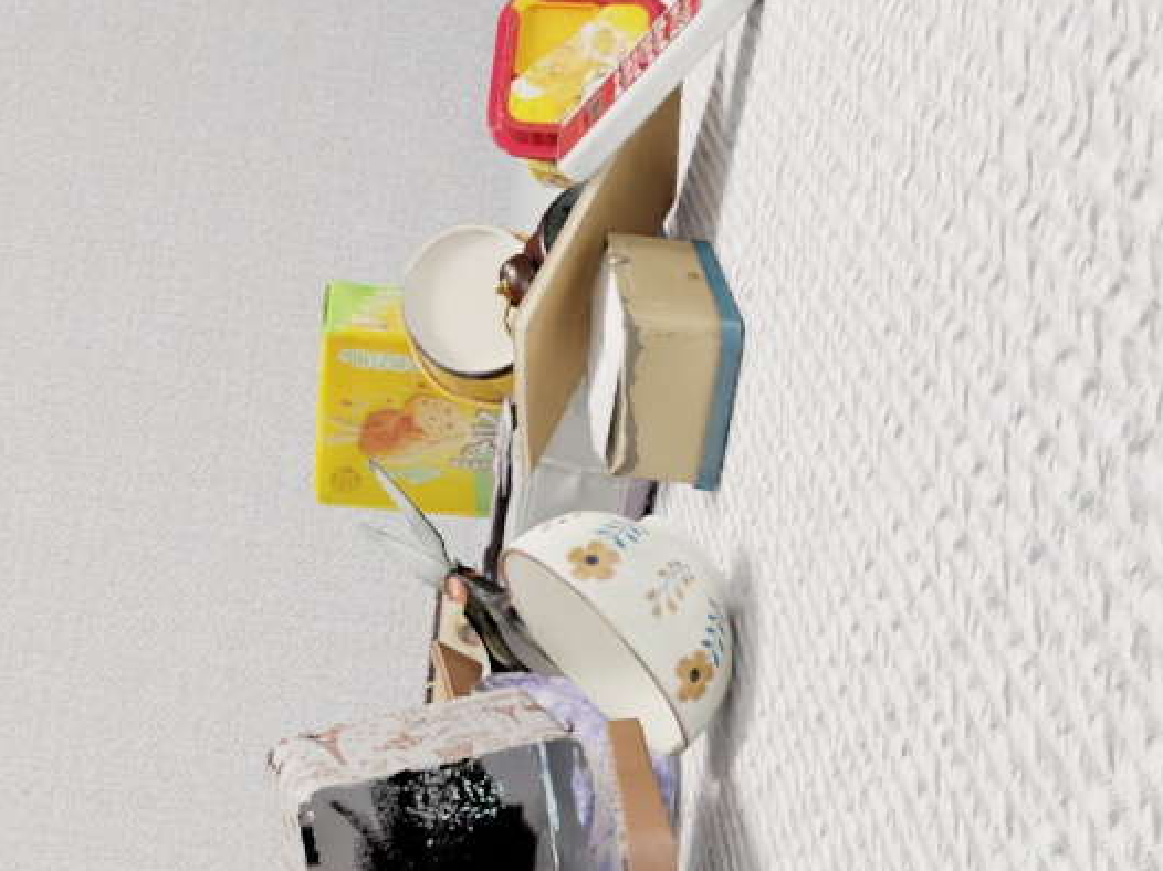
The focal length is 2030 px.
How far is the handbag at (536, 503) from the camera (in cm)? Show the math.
Opposite edges: (587, 386), (547, 672)
Physical span ≈ 17.8 cm
Apparent span = √((587 - 547)² + (672 - 386)²) = 289 px
Distance from the camera = focal length × physical span / apparent span = 2030 × 17.8 / 289 = 125.0 cm
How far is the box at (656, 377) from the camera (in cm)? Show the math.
Opposite edges: (677, 239), (654, 482)
Physical span ≈ 11.9 cm
Apparent span = √((677 - 654)² + (482 - 239)²) = 244 px
Distance from the camera = focal length × physical span / apparent span = 2030 × 11.9 / 244 = 99.0 cm
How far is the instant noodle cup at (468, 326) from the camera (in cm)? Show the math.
Opposite edges: (466, 226), (456, 398)
Physical span ≈ 10.9 cm
Apparent span = √((466 - 456)² + (398 - 226)²) = 172 px
Distance from the camera = focal length × physical span / apparent span = 2030 × 10.9 / 172 = 128.6 cm
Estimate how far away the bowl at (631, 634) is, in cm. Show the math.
Opposite edges: (518, 536), (714, 718)
Physical span ≈ 11.3 cm
Apparent span = √((714 - 518)² + (718 - 536)²) = 267 px
Distance from the camera = focal length × physical span / apparent span = 2030 × 11.3 / 267 = 85.9 cm
